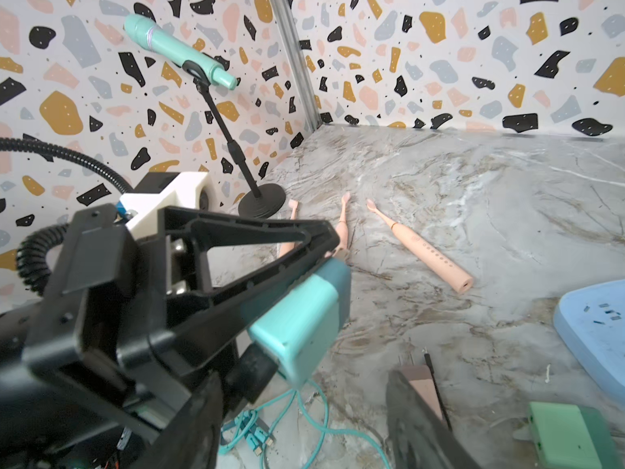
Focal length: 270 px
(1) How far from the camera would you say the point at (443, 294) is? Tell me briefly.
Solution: Seen from the camera, the point at (443, 294) lies at a depth of 35.0 centimetres.
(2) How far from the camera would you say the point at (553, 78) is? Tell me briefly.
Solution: Seen from the camera, the point at (553, 78) lies at a depth of 46.6 centimetres.
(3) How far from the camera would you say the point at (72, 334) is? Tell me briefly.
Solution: Seen from the camera, the point at (72, 334) lies at a depth of 7.0 centimetres.
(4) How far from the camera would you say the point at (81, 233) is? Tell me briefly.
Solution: Seen from the camera, the point at (81, 233) lies at a depth of 9.5 centimetres.
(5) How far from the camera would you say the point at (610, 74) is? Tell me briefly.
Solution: Seen from the camera, the point at (610, 74) lies at a depth of 42.3 centimetres.
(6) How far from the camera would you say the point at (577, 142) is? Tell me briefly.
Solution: Seen from the camera, the point at (577, 142) lies at a depth of 45.7 centimetres.
